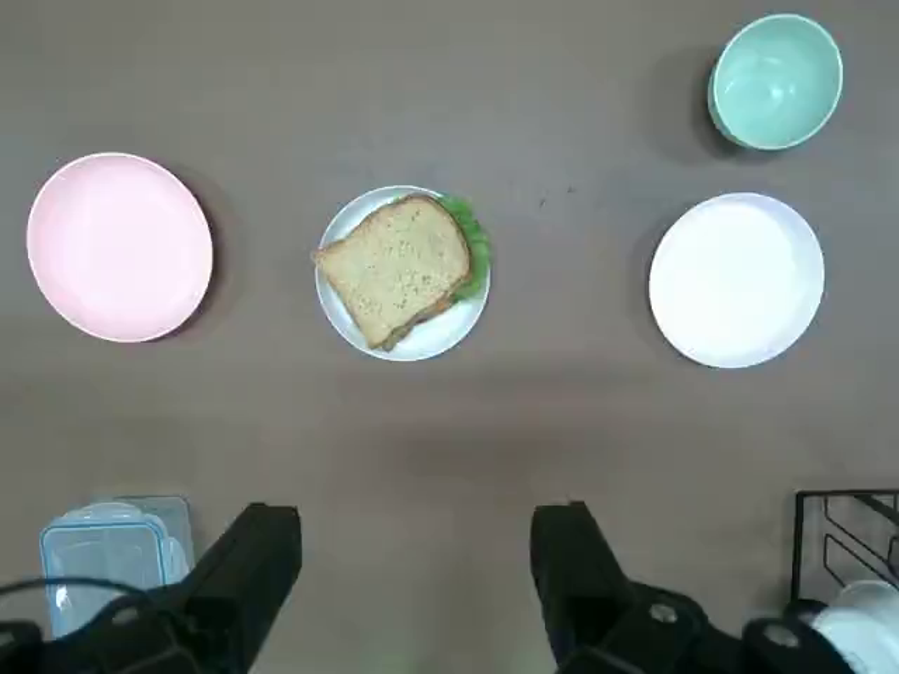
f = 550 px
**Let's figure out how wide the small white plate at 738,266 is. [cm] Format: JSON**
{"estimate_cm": 18.2}

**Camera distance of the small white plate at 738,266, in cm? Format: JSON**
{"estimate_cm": 57.8}

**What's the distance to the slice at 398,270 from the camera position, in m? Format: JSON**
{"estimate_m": 0.527}

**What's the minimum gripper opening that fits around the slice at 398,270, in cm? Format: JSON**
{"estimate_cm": 13.7}

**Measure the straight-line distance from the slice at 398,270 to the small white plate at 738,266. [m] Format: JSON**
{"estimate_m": 0.362}

